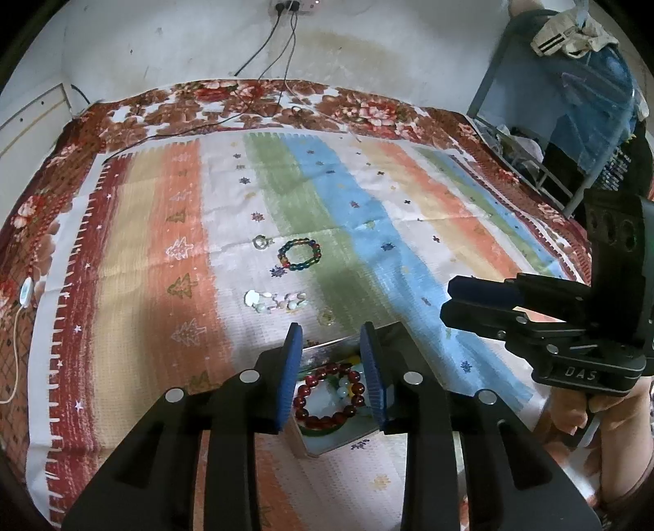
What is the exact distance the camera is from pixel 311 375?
24.9 cm

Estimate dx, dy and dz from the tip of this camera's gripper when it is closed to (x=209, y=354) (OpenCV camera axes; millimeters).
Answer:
(-130, 56, 107)

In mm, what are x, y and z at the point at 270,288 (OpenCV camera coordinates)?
(-78, 24, 318)

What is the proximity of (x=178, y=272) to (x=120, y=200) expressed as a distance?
0.247 m

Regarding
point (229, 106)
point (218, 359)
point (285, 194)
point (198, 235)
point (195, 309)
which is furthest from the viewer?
point (229, 106)

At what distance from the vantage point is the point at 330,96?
2.764 feet

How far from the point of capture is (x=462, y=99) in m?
1.114

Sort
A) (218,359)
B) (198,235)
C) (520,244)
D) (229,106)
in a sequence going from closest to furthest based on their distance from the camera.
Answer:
(218,359), (198,235), (520,244), (229,106)

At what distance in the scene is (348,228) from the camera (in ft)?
1.423

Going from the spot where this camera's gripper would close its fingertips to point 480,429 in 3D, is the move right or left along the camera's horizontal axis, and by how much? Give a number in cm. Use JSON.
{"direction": "right", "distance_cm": 4.2}

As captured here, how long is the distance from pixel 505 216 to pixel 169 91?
4.320ft

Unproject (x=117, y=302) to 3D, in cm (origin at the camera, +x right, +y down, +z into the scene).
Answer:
(-27.9, 4.3, 23.7)

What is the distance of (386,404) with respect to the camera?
0.068 m

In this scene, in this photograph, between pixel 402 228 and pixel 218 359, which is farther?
pixel 402 228

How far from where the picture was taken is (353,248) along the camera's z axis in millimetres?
405

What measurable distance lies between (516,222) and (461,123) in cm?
72.0

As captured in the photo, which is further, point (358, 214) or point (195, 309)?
point (358, 214)

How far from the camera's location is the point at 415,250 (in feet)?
1.447

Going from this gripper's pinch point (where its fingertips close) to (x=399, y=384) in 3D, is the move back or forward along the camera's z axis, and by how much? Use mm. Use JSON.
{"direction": "back", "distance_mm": 57}

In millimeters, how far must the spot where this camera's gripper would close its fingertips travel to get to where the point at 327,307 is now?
194

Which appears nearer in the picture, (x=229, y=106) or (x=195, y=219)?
(x=195, y=219)

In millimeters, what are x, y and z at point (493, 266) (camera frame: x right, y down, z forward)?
(367, -8, 482)

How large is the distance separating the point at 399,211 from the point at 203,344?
44.2 cm

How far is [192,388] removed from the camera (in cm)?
20.6

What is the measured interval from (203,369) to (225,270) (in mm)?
140

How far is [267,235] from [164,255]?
16.3 centimetres

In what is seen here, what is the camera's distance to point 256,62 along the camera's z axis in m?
0.723
